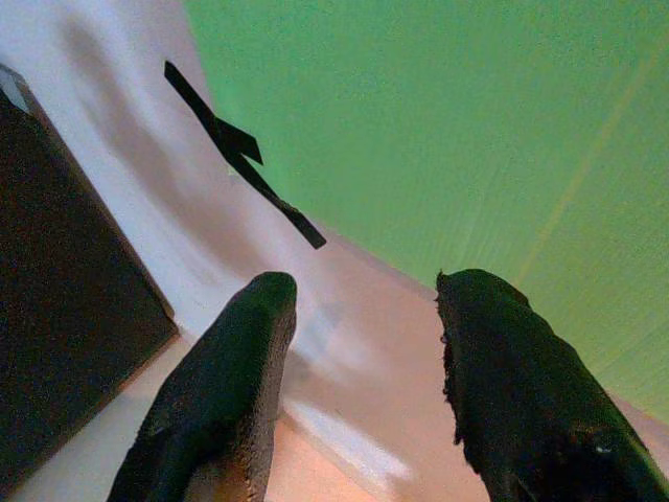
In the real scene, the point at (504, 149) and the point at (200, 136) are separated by 18 centimetres, point to point.
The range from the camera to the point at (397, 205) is 16 centimetres.
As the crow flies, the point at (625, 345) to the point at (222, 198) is 23 centimetres.
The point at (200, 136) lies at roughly 24 centimetres from the camera.
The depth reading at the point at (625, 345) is 14 centimetres.
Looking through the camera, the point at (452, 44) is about 11 centimetres away.
